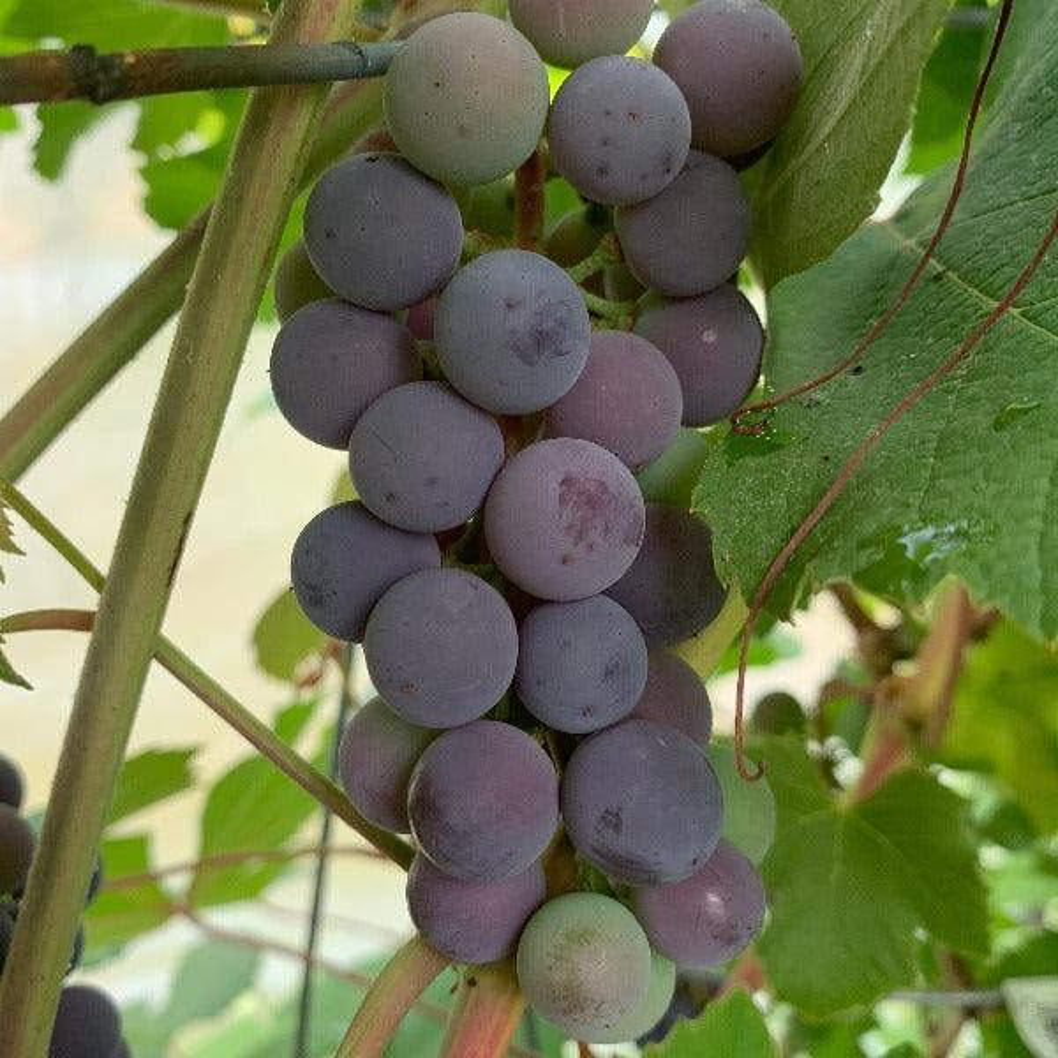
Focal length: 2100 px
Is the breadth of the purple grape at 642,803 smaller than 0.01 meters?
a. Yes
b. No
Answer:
b. No
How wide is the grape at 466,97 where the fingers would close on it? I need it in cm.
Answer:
2.0 centimeters
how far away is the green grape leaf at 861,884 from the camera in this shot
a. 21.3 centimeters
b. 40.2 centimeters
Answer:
b. 40.2 centimeters
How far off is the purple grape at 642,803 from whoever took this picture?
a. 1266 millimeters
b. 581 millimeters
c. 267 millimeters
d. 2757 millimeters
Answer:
c. 267 millimeters
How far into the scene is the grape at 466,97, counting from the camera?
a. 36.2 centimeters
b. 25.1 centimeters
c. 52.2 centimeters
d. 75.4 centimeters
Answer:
b. 25.1 centimeters
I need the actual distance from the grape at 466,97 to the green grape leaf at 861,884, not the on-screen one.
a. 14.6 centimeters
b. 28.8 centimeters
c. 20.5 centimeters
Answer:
c. 20.5 centimeters
